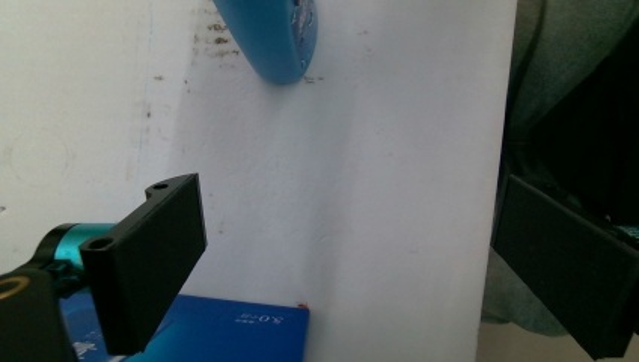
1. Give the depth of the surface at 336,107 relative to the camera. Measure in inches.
10.6 in.
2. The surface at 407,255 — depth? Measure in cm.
26.8 cm.
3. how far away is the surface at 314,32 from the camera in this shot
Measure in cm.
25.4 cm.
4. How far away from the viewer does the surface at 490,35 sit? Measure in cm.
26.3 cm.
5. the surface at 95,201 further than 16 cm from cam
Yes.
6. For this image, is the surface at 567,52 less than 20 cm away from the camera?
No.
